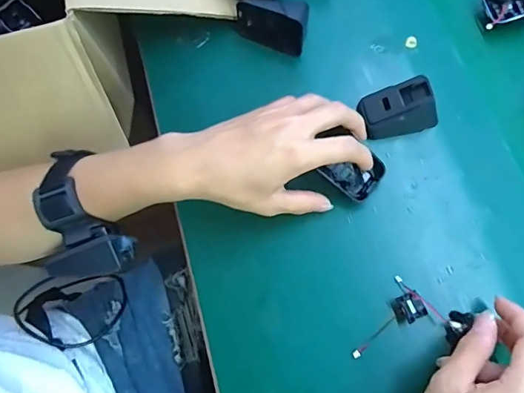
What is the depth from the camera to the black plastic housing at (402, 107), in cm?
38.9
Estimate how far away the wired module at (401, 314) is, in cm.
34.2
